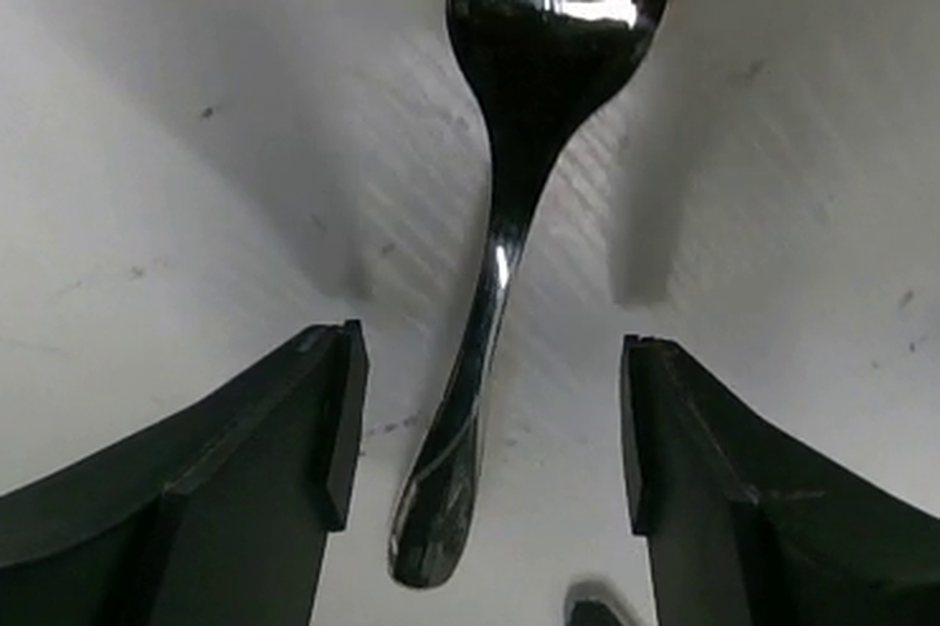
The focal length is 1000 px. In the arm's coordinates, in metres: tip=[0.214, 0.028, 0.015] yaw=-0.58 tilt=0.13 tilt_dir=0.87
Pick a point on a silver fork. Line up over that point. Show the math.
Silver fork: pixel (538, 57)
Spot straight below the gripper: (484, 330)
Offset right in the picture ~ 0.008 m
Offset up in the picture ~ 0.050 m
Picture right, in the arm's axes = (cos(yaw), sin(yaw)) = (cos(-0.58), sin(-0.58)) = (0.836, -0.548)
Picture up, in the arm's axes = (-sin(yaw), cos(yaw)) = (0.548, 0.836)
Move = offset right * picture right + offset up * picture up = 0.008 * (0.836, -0.548) + 0.050 * (0.548, 0.836) = (0.034, 0.037) m
Target = tip + move = (0.214, 0.028) + (0.034, 0.037) = (0.248, 0.065) m
Length of the move = sqrt(0.034**2 + 0.037**2) = 0.050 m
Already lined up (within 0.02 m)? 0.050 >= 0.02, so no
